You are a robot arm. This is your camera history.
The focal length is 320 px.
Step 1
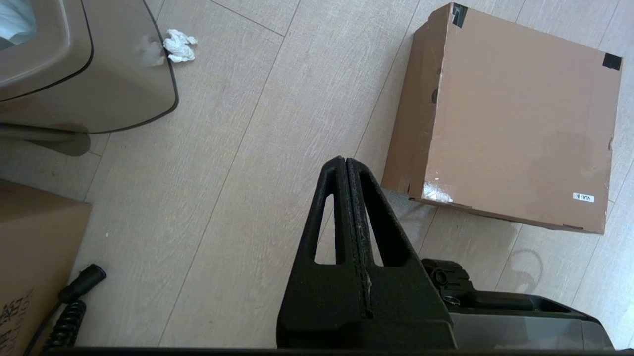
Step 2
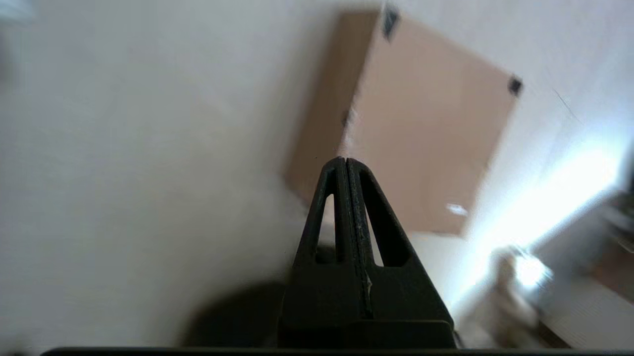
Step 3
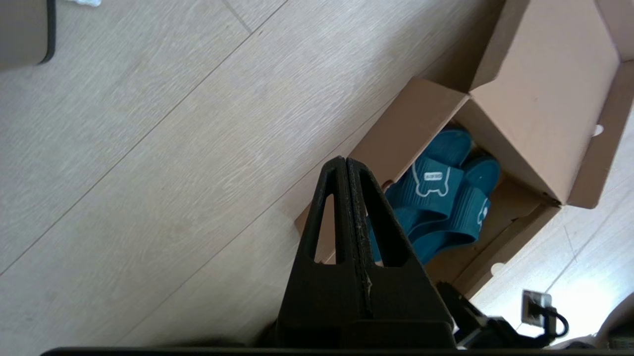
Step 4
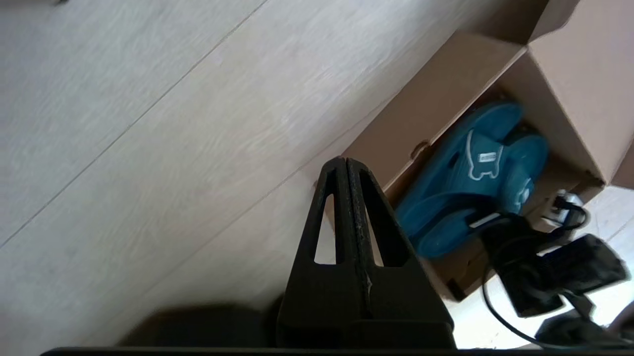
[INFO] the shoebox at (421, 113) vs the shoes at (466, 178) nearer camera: The shoebox.
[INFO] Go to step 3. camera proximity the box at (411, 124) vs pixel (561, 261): The box at (411, 124).
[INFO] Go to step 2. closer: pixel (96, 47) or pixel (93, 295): Pixel (96, 47).
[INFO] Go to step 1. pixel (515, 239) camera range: 670mm.
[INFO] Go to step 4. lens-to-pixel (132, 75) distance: 373mm.
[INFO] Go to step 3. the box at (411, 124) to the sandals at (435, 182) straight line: 125mm.
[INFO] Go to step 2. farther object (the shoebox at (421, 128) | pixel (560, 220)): Pixel (560, 220).
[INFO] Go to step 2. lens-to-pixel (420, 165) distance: 527mm.
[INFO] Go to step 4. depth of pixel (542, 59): 350mm.
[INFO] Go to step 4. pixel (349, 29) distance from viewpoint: 405mm.
